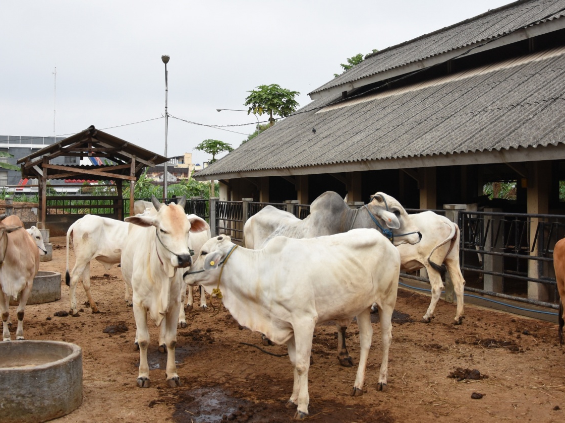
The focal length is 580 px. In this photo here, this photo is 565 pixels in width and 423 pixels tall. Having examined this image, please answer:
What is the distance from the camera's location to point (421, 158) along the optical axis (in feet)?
31.8

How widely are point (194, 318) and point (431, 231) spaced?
136 inches

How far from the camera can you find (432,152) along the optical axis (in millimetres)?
9393

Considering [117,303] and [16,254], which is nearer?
[16,254]

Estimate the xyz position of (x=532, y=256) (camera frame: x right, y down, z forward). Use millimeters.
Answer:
(3228, 583, 7484)

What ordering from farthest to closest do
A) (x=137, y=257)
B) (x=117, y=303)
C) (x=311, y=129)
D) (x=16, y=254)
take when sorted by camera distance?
1. (x=311, y=129)
2. (x=117, y=303)
3. (x=16, y=254)
4. (x=137, y=257)

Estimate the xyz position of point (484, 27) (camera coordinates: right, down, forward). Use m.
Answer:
(5.20, -4.75, 14.93)

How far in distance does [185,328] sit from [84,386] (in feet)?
7.82

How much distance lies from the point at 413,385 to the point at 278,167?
9169mm

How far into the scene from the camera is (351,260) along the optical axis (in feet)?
15.7

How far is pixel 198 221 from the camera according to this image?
5581 mm

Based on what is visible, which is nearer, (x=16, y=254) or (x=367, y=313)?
(x=367, y=313)

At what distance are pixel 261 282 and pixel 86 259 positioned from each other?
4.75m

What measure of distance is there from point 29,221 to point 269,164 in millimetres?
9542

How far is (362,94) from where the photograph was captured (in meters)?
17.6

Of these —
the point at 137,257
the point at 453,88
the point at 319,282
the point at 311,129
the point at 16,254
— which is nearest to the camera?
the point at 319,282

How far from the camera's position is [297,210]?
38.3ft

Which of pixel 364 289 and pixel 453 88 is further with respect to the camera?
pixel 453 88

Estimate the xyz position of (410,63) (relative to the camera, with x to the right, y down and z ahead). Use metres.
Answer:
(3.27, -3.78, 14.84)

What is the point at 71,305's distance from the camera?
829cm

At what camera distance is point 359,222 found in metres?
6.90

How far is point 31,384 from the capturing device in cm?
430

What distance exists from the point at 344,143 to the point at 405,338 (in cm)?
700
